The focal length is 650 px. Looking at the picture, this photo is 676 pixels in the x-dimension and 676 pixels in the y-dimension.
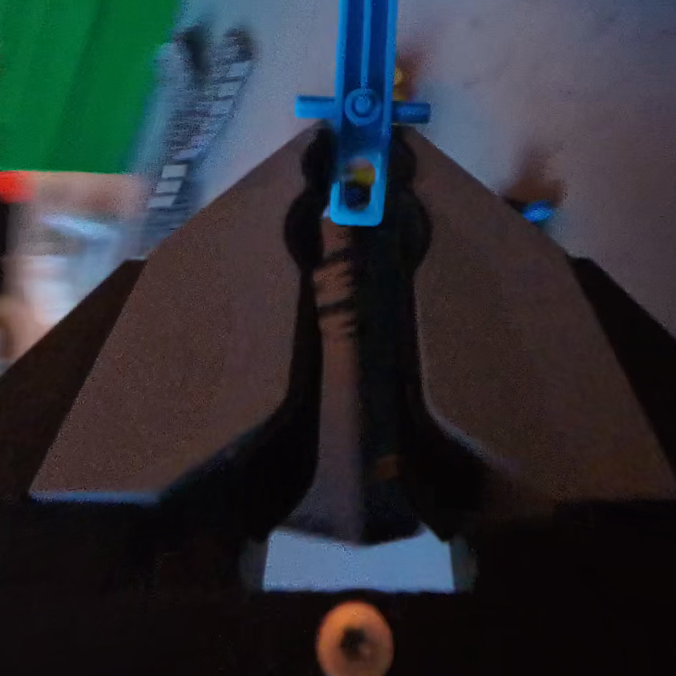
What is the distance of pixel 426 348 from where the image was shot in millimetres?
82

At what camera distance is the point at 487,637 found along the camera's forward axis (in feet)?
0.18

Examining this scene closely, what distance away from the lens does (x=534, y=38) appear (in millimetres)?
172

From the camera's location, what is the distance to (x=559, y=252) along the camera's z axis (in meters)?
0.09

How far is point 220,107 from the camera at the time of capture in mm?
337

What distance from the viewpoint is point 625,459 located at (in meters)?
0.07

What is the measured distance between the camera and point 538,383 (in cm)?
7.8

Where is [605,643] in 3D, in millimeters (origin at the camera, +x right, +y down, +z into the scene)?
(21, 22, 56)

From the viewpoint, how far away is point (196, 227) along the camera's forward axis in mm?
100

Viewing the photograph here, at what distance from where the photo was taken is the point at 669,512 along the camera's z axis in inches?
2.65
